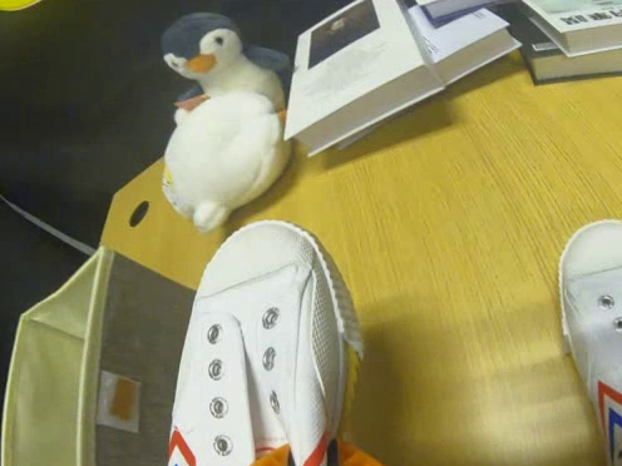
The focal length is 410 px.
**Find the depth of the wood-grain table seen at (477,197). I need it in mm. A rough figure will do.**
323 mm.

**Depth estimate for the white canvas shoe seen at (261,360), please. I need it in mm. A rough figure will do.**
140 mm.

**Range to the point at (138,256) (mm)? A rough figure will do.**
629 mm.

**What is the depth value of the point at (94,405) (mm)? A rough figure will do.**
203 mm.

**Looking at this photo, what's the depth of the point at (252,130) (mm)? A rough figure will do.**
428 mm.

